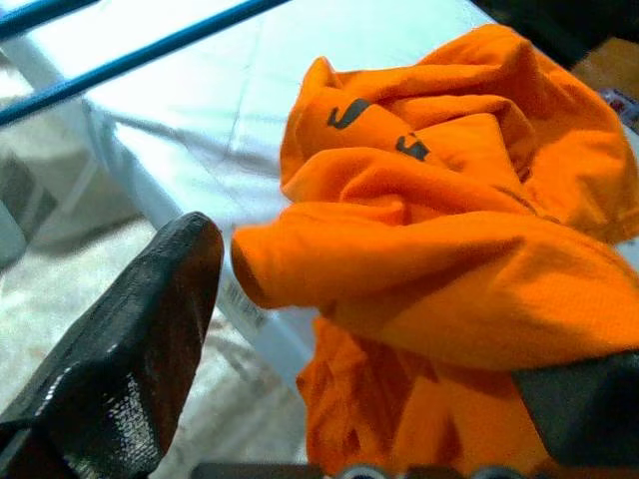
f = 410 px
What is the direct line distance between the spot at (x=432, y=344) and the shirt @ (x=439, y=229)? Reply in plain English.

approx 0.025 metres

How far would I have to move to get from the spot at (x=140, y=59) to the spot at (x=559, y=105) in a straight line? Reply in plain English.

Approximately 0.236 metres.

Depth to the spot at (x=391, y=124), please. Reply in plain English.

The depth is 0.146 metres.

